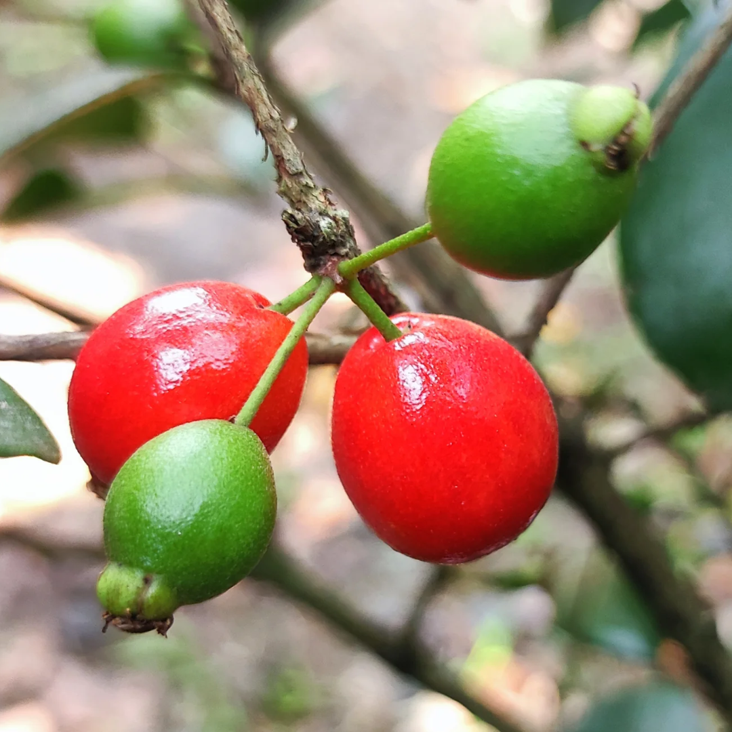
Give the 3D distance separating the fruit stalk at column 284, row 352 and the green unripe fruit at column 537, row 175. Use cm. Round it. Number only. 2
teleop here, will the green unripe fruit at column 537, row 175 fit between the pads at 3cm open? Yes.
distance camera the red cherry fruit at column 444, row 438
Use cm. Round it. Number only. 7
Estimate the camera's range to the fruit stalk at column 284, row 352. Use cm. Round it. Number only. 7
